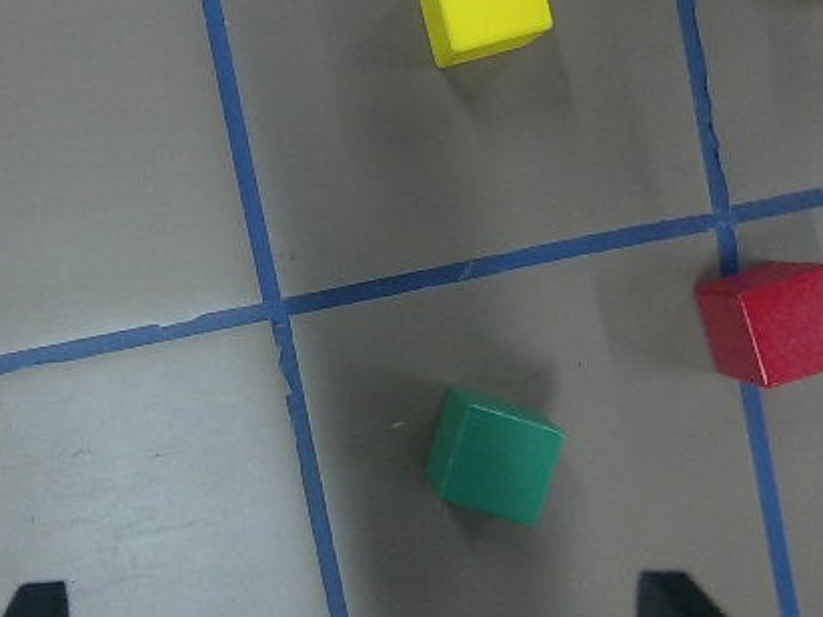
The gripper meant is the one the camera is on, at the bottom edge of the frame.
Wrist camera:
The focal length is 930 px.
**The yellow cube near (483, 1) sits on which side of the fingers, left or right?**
Right

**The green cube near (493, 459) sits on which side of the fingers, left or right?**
Right

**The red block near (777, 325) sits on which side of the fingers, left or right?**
Right

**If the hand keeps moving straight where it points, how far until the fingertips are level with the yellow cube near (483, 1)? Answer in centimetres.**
29.5 cm

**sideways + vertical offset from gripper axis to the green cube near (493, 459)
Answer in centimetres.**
Right by 9.4 cm, then down by 6.8 cm

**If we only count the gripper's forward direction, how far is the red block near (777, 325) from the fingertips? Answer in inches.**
11.3 in

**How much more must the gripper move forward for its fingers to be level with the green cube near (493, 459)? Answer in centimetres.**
28.3 cm

